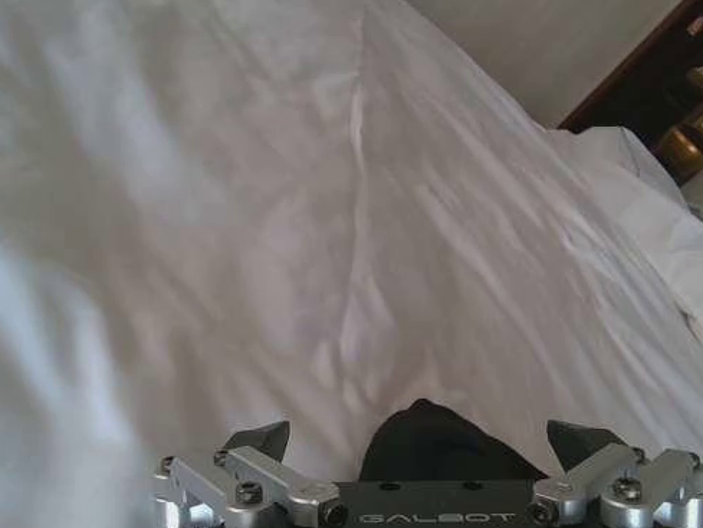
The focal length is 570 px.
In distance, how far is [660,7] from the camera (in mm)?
3181

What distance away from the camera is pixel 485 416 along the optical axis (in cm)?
36.4

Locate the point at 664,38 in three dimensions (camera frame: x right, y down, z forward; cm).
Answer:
(175.6, -126.6, 313.2)

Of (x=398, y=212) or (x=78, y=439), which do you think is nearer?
(x=78, y=439)

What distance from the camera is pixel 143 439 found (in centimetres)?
19.6

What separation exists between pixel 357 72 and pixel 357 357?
424mm

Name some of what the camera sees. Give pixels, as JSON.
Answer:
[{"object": "dark fabric", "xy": [423, 440]}]

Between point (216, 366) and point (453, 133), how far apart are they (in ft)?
2.053

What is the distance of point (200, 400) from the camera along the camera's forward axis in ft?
0.737

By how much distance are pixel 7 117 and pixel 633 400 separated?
556mm

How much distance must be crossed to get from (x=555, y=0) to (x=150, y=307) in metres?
3.494

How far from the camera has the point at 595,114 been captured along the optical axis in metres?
3.389

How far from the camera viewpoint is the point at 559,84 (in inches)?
135.51

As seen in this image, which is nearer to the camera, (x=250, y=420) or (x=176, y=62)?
(x=250, y=420)

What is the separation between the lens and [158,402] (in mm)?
211

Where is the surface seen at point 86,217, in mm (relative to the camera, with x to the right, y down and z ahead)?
(-120, -20, 266)

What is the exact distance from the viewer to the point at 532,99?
349.6 cm

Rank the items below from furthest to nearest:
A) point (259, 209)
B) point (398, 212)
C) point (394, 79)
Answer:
point (394, 79) → point (398, 212) → point (259, 209)
